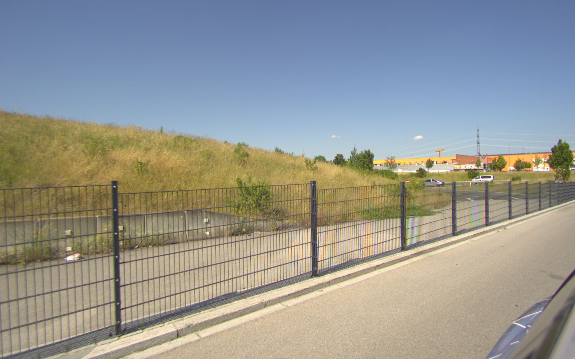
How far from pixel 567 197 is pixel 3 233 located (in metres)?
25.4

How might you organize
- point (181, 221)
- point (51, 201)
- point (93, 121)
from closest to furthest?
point (181, 221) < point (51, 201) < point (93, 121)

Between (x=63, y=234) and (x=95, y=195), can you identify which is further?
(x=95, y=195)

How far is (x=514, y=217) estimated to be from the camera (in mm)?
10850

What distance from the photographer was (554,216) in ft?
38.8

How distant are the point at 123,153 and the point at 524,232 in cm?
1512

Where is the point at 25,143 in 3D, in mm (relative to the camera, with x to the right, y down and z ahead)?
(-11028, -1362, 12721)

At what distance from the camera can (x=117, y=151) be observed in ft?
52.5

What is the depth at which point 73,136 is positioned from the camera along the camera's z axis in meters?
15.7

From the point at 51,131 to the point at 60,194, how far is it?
8.78m

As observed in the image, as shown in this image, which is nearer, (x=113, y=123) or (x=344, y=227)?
(x=344, y=227)

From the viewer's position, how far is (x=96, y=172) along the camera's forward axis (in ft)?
39.6

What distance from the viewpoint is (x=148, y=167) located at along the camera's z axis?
14238mm

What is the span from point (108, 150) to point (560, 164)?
152ft

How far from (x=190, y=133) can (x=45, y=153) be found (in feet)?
46.8

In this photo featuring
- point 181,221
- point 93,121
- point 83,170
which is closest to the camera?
point 181,221

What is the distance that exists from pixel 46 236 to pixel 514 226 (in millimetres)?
12327

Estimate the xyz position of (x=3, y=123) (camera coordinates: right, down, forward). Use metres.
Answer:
(-14.61, -2.65, 15.49)

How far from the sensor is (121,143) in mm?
17134

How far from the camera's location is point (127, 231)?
275 inches

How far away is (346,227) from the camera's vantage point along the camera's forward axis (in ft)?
32.7

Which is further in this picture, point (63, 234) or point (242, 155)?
point (242, 155)

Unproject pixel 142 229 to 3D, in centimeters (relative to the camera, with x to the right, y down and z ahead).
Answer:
(-345, 126, 725)
